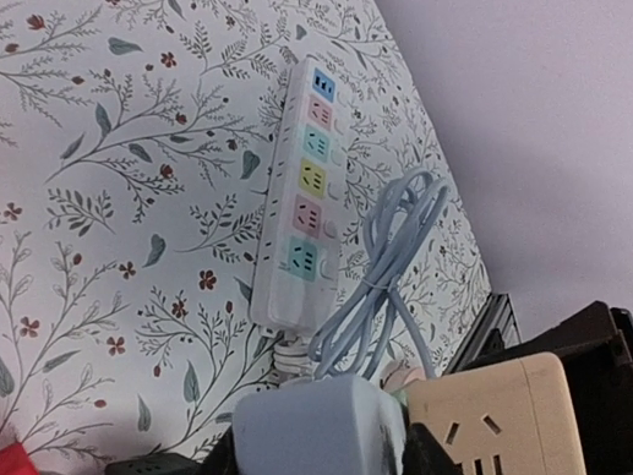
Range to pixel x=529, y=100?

Looks like 65.4 centimeters.

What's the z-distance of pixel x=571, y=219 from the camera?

67.8 centimeters, roughly.

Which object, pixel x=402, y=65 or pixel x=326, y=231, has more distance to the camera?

Pixel x=402, y=65 is deeper.

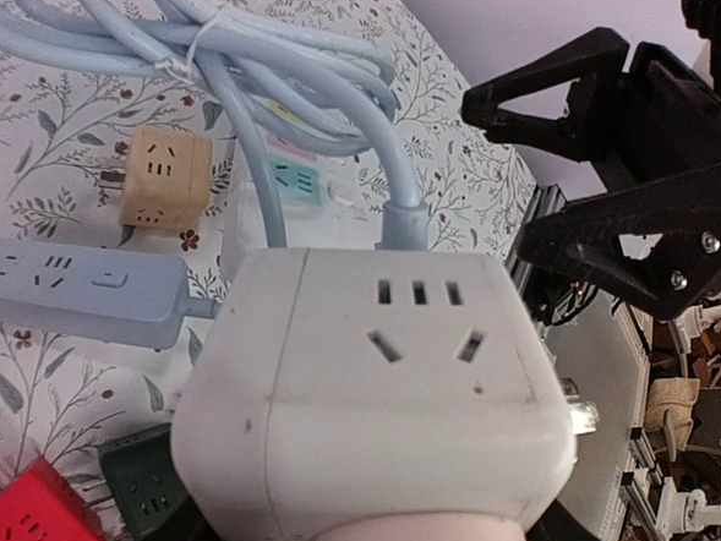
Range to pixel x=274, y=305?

Looks like 7.2 centimeters.

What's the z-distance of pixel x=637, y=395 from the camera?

78.0 centimeters, roughly.

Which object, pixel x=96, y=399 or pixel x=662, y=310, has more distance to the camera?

Pixel x=96, y=399 is deeper.

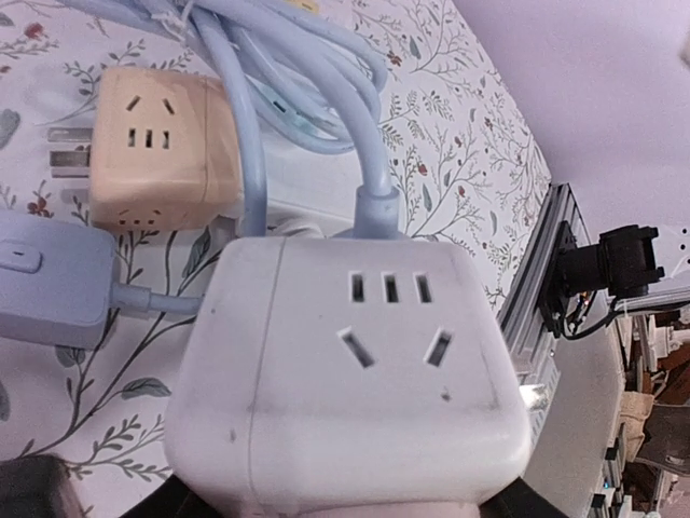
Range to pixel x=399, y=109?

Looks like 30.0 centimeters.

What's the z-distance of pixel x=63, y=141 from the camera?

13.6 centimeters, roughly.

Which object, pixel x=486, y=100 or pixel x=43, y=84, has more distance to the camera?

Pixel x=486, y=100 is deeper.

